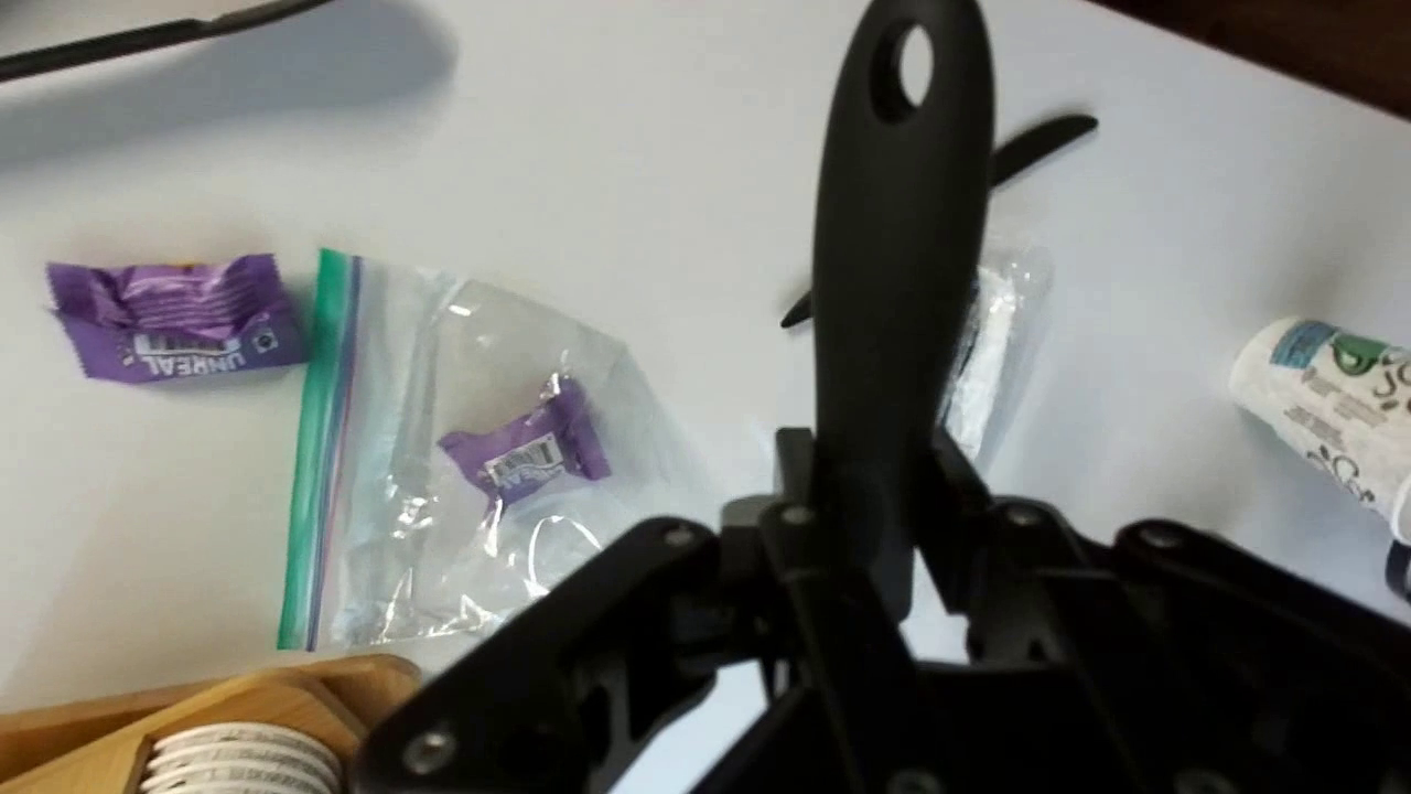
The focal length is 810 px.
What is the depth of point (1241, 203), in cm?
40.0
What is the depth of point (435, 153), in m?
0.287
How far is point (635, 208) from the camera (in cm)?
31.8
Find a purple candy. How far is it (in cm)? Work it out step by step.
Location: (181, 320)
Opposite edges: (175, 266), (180, 380)
Apparent size = sqrt((180 - 175)**2 + (380 - 266)**2) = 114 px
Real size ~ 4.1 cm
Depth = focal length * real size / apparent size = 810 * 4.1 / 114 = 29.1 cm
